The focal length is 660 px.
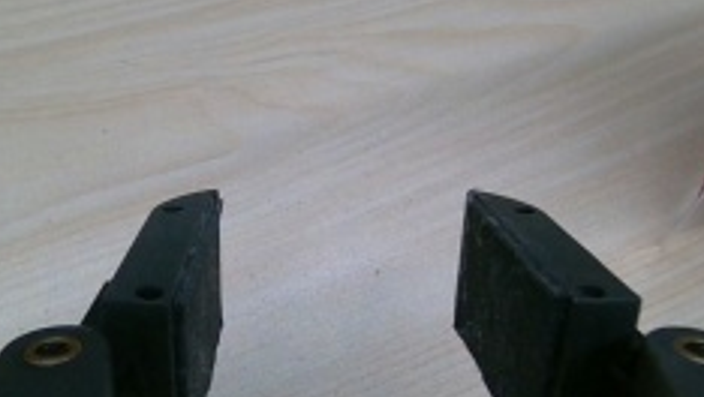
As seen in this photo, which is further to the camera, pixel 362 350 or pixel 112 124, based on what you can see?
pixel 112 124

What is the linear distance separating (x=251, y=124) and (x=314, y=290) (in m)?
0.055

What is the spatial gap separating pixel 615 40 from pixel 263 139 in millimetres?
127

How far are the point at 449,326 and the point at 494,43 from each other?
0.105m

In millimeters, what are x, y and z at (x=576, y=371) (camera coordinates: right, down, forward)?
(27, 21, 81)

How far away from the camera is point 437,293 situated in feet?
0.528

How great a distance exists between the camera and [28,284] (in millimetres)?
146

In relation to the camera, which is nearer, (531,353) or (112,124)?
(531,353)

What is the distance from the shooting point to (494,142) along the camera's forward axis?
194 mm

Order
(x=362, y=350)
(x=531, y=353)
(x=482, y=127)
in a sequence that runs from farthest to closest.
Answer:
(x=482, y=127)
(x=362, y=350)
(x=531, y=353)

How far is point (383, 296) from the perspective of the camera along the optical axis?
0.520 feet

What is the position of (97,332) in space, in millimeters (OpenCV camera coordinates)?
(-30, 16, 73)

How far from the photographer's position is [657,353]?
7.5 centimetres

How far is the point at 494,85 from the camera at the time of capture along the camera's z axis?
20.8cm

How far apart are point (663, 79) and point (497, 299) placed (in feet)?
0.509

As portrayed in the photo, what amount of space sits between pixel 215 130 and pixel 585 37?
0.423 ft

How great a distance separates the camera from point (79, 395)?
6.3 cm

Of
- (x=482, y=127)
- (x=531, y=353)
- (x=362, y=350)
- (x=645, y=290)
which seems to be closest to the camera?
(x=531, y=353)

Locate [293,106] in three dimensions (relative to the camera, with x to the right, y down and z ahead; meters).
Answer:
(-0.017, -0.026, 0.191)

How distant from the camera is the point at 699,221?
7.24 inches

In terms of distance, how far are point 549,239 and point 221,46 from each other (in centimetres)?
13.8

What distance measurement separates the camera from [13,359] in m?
0.068

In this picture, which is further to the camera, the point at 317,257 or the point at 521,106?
the point at 521,106
